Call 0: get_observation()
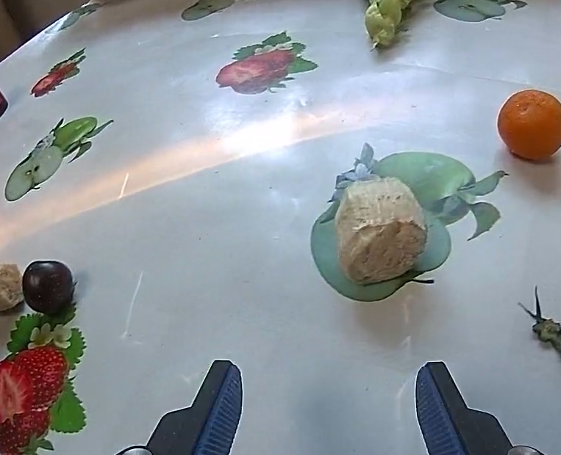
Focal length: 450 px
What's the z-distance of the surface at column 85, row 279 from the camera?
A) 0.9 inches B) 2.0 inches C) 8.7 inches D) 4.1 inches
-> C) 8.7 inches
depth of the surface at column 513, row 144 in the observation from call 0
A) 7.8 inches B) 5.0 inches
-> A) 7.8 inches
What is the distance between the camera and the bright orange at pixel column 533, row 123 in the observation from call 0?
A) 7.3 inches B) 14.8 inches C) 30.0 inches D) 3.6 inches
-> A) 7.3 inches
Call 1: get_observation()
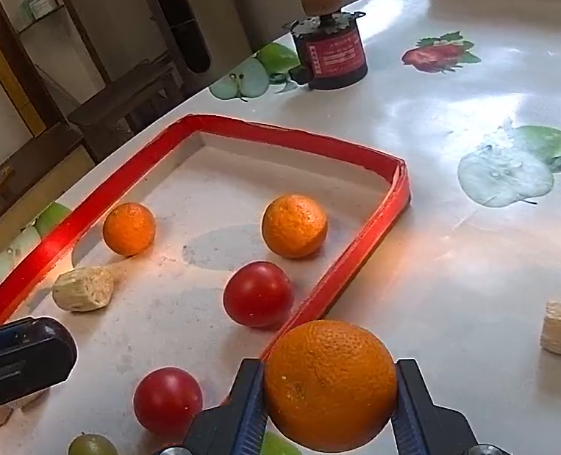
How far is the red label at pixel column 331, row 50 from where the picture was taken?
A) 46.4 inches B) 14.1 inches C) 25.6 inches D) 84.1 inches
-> B) 14.1 inches
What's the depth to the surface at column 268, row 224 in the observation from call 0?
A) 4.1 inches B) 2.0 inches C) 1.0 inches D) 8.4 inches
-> D) 8.4 inches
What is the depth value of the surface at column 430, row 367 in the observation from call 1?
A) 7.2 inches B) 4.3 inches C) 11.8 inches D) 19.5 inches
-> A) 7.2 inches
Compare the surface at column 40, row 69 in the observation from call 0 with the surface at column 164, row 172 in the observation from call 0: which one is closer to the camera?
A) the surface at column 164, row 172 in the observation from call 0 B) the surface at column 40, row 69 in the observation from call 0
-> A) the surface at column 164, row 172 in the observation from call 0
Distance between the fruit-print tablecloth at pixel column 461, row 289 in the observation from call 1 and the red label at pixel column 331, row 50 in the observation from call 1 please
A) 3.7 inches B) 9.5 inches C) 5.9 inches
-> B) 9.5 inches
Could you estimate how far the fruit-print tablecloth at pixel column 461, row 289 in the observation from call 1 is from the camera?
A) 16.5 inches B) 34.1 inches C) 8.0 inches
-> C) 8.0 inches
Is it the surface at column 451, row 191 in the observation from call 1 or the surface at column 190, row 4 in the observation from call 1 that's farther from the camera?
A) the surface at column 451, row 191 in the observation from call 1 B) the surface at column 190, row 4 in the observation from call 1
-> B) the surface at column 190, row 4 in the observation from call 1
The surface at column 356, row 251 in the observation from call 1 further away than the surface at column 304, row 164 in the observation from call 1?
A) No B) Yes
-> A) No
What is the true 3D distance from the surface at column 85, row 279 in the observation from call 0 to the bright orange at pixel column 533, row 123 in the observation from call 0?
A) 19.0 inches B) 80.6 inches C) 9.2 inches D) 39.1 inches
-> C) 9.2 inches
